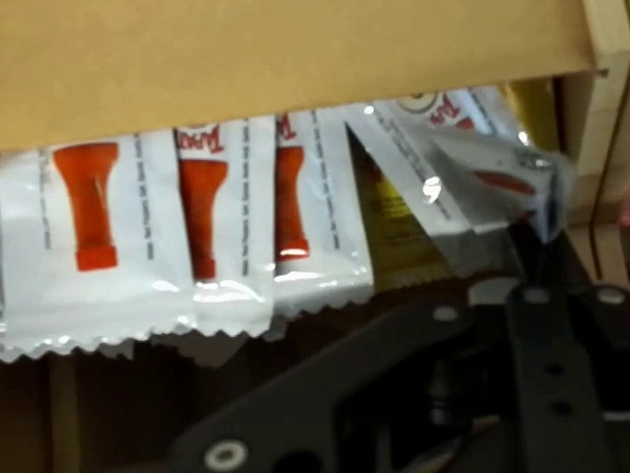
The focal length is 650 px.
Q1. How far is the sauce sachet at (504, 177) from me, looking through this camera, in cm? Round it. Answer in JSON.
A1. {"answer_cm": 15}

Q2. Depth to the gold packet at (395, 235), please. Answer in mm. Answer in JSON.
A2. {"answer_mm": 166}

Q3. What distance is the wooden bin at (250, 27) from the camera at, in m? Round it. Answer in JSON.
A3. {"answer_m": 0.15}

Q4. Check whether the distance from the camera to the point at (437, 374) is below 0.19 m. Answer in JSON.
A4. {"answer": true}

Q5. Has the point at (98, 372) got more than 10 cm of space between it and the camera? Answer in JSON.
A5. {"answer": true}

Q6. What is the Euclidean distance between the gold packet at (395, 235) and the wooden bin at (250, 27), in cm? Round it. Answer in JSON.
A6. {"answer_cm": 6}

